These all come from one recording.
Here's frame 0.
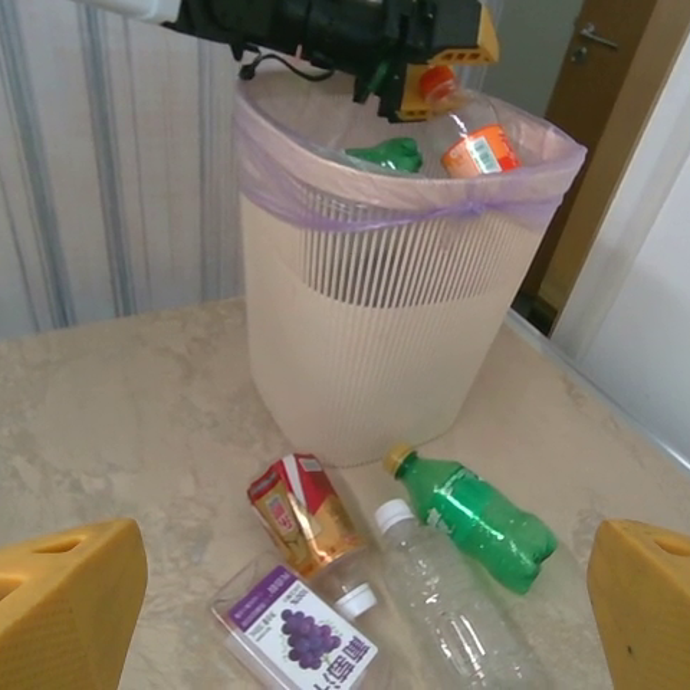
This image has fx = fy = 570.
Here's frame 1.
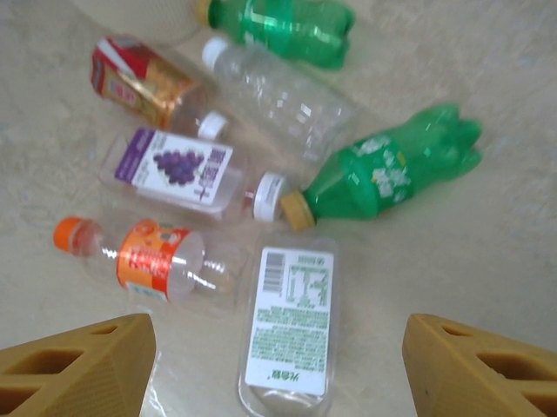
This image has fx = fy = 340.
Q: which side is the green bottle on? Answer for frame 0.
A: right
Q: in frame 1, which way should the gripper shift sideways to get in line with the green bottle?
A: right
